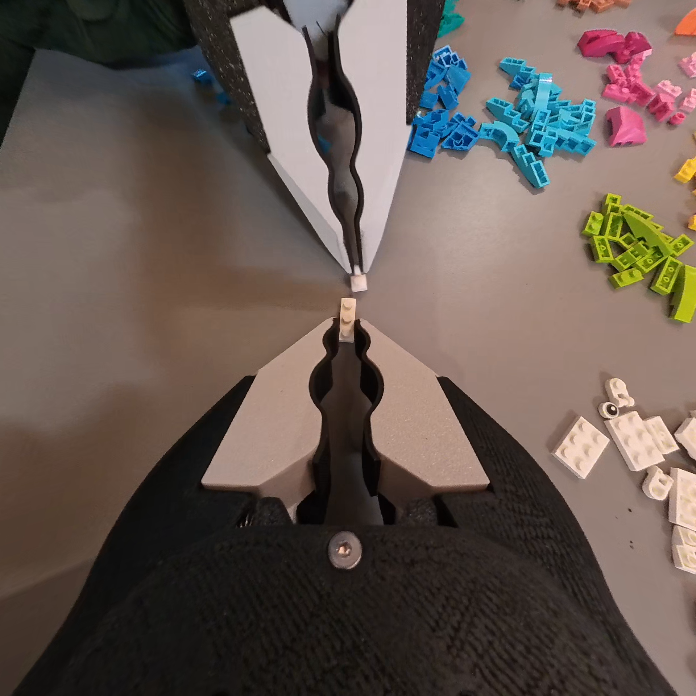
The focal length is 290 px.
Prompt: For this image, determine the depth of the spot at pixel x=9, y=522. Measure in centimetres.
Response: 12.4 cm

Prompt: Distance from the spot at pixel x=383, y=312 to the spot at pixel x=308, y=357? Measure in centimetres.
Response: 6.7 cm

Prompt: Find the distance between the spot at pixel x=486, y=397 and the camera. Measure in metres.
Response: 0.147 m

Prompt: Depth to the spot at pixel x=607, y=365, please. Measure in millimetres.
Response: 154 mm

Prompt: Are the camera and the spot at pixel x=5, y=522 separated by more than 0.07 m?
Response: yep

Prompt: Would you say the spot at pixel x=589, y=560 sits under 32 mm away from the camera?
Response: nope

